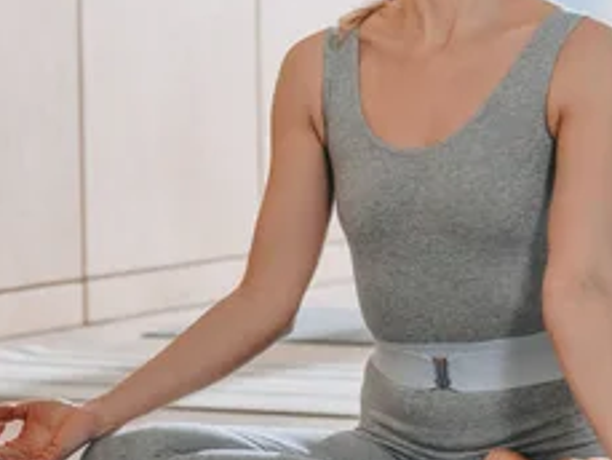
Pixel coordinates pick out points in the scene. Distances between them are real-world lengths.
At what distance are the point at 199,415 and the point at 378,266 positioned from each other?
56.5 inches

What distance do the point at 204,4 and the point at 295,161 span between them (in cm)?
320

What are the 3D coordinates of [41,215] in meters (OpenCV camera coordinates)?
(-0.56, -0.03, 5.02)

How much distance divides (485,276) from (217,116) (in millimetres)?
3382

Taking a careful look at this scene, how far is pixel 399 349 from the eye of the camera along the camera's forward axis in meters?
2.36

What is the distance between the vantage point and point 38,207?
5.01m

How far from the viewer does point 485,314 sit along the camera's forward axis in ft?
7.55

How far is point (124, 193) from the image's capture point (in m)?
5.30

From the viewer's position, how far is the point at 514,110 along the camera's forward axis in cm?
229

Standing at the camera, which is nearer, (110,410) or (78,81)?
(110,410)

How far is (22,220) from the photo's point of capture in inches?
195

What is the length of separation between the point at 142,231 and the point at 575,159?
10.5 ft

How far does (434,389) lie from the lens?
7.63 feet

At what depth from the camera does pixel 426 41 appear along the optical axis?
2383 millimetres

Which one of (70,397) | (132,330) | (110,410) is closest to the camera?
(110,410)

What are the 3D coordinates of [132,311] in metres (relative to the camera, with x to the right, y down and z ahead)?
(-0.39, 0.18, 5.31)

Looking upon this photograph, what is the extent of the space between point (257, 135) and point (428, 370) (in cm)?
352

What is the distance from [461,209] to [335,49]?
252 millimetres

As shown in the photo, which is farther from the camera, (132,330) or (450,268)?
(132,330)

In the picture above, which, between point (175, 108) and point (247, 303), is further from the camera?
point (175, 108)

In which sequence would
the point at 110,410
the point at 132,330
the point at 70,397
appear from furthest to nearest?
1. the point at 132,330
2. the point at 70,397
3. the point at 110,410

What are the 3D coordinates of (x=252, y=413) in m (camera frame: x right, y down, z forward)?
(-0.08, 0.29, 3.74)

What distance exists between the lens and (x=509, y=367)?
7.56 feet
